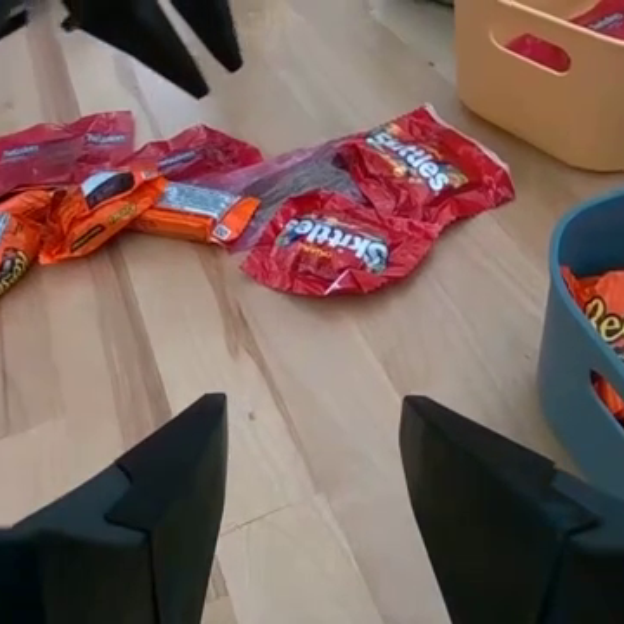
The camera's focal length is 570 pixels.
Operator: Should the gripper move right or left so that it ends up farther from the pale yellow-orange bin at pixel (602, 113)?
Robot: Left.
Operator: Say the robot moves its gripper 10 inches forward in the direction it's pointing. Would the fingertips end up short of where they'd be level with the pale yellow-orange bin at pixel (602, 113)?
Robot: No.
